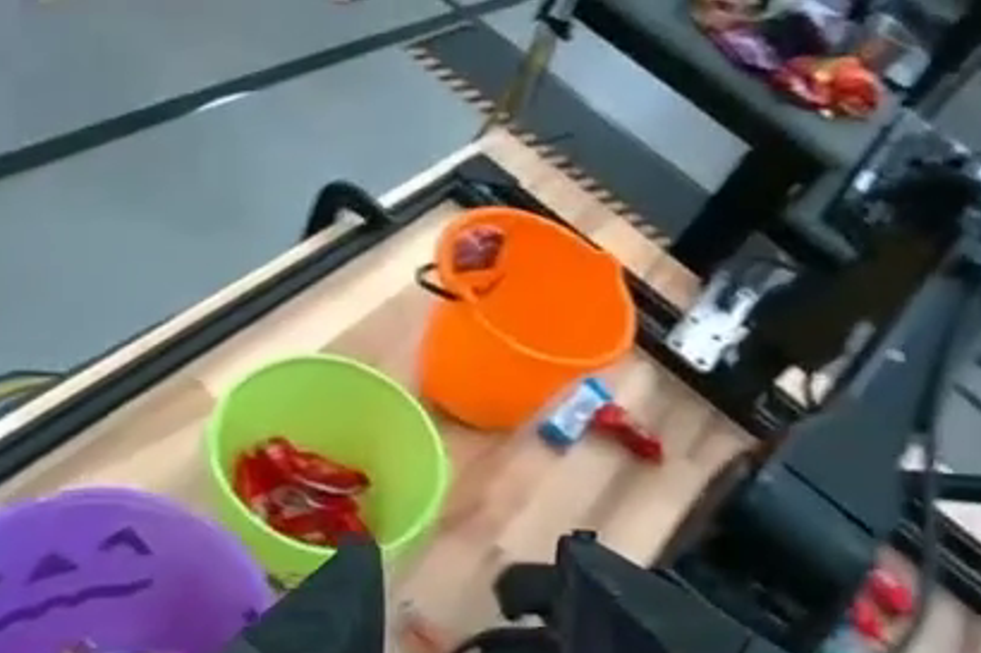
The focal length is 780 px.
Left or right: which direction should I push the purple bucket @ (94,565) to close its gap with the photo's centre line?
Right
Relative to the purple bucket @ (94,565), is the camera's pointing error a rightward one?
Yes
